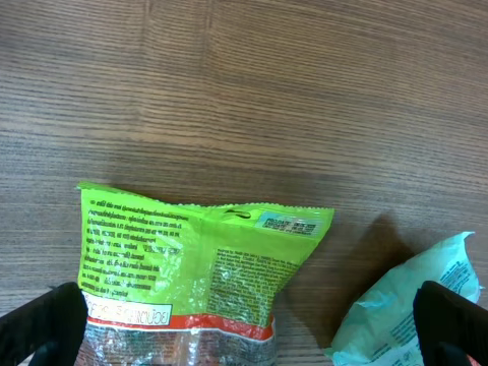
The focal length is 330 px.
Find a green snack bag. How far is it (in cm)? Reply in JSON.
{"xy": [188, 265], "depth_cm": 17.9}
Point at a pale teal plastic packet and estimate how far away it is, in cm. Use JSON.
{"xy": [376, 340], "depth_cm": 21.2}
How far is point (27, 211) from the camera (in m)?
0.185
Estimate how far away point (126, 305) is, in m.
0.172
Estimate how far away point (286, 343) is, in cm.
23.2
